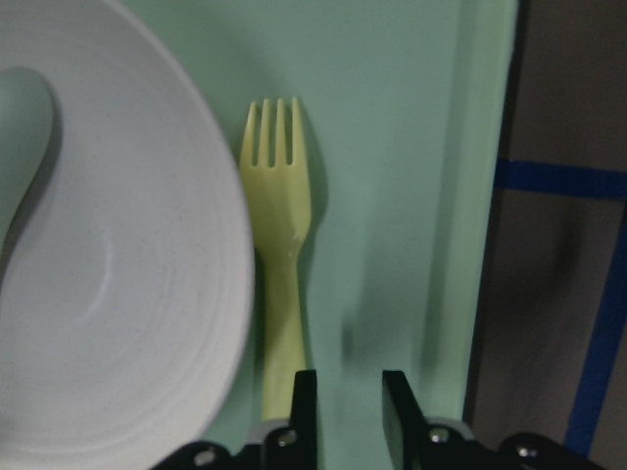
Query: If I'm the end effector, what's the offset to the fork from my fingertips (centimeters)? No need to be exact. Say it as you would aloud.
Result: Left: three centimetres / up: eight centimetres / forward: one centimetre
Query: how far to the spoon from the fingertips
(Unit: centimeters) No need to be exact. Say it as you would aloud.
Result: Sixteen centimetres
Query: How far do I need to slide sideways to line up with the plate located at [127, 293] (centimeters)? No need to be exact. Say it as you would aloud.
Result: Left: nine centimetres
